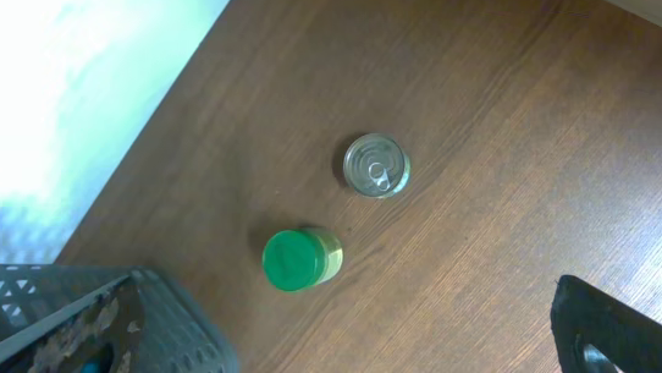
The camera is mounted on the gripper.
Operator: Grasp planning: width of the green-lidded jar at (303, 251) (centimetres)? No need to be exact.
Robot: Approximately 6 centimetres.
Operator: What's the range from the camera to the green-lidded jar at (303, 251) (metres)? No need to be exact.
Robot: It's roughly 0.42 metres from the lens.
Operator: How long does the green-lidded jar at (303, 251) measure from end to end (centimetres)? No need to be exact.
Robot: Estimated 9 centimetres.
